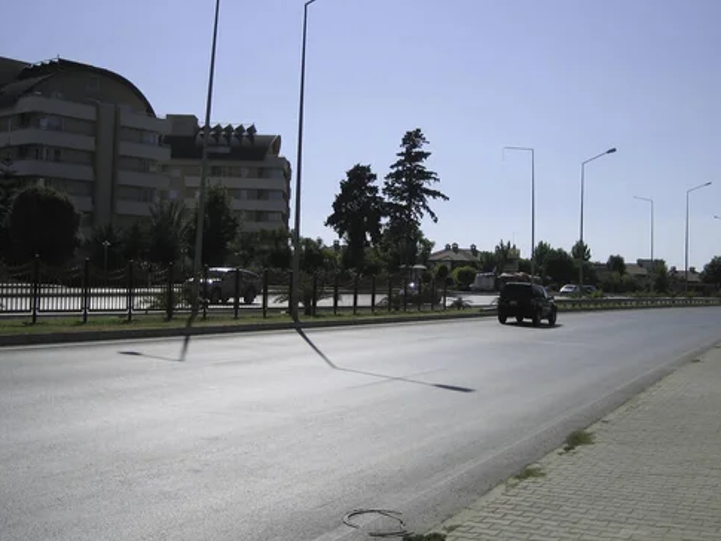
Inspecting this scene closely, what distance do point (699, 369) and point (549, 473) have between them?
446 inches

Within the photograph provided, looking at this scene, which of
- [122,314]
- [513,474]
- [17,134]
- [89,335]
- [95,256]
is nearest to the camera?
[513,474]

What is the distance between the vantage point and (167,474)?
23.0 feet

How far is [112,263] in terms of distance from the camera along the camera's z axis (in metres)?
57.1

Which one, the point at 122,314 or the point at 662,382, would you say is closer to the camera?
the point at 662,382

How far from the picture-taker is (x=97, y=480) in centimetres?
671

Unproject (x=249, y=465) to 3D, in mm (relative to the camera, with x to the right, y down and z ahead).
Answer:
(-990, 1738, 7446)

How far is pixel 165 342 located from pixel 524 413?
1084 cm

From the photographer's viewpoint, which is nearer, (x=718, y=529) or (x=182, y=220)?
(x=718, y=529)

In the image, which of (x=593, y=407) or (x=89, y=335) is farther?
(x=89, y=335)

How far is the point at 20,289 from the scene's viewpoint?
2161 centimetres

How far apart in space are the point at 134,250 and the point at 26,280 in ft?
136

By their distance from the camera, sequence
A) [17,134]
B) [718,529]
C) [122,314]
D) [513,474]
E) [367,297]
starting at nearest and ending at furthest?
[718,529] → [513,474] → [122,314] → [367,297] → [17,134]

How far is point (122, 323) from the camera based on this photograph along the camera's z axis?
75.3 feet

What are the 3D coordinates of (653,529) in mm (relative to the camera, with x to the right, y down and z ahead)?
(1957, 1733, 5532)

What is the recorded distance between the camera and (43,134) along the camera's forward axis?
71730mm

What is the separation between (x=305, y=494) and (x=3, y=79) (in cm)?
8303

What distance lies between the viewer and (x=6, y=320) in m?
22.0

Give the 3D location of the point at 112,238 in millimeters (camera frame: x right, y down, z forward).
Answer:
(-18199, -2353, 61270)

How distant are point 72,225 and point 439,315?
26521 mm

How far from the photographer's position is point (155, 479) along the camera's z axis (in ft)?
22.4

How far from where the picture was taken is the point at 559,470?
7.43 meters

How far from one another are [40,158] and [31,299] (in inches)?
2163
